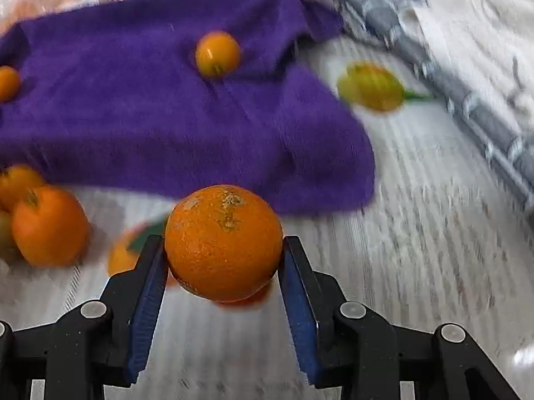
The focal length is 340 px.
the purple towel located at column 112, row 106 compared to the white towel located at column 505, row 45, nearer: The white towel
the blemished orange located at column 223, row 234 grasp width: 1.5in
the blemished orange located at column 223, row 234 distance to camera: 4.0in
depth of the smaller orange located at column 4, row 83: 10.5in
